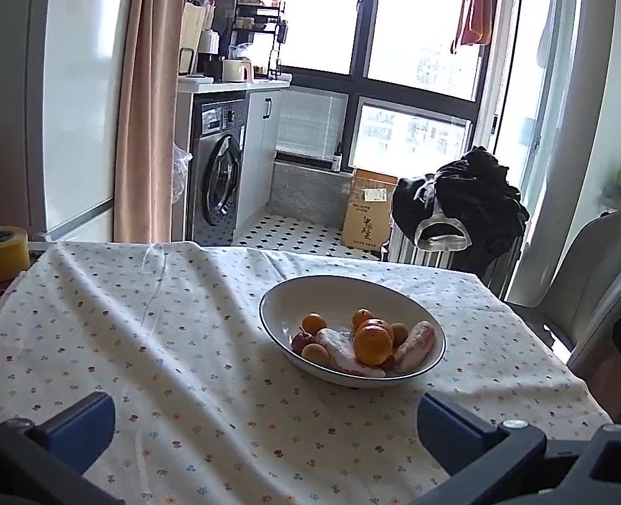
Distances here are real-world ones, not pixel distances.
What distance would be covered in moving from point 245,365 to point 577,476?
1.319ft

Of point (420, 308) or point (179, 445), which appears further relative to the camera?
point (420, 308)

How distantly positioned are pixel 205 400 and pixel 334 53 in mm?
2897

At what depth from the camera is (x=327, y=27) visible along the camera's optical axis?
9.249 ft

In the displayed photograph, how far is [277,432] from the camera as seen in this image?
0.371m

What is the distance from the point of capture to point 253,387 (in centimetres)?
41.9

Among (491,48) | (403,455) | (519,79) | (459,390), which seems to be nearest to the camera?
(403,455)

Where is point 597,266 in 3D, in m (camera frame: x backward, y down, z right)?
(-1.215, 0.027, 0.882)

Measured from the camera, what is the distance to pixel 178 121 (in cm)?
170.4

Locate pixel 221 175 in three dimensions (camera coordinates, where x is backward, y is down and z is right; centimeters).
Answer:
(-208.3, -35.8, -40.7)

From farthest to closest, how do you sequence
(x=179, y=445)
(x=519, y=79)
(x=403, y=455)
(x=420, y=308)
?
(x=519, y=79) > (x=420, y=308) > (x=403, y=455) > (x=179, y=445)

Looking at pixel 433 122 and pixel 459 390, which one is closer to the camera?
pixel 459 390

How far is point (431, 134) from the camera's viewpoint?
2940mm

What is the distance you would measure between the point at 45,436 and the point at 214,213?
6.787ft

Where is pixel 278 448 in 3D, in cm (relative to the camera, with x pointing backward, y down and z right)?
(-35.4, 16.0, -2.4)

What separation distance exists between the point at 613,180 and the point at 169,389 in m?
1.519

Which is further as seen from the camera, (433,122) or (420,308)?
(433,122)

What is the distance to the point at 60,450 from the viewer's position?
0.302 feet

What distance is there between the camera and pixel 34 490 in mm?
62

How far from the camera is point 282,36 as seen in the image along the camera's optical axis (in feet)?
9.032

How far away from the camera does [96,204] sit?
1.220 meters

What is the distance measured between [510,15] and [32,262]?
2.449 meters

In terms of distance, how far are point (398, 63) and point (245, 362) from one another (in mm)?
2755
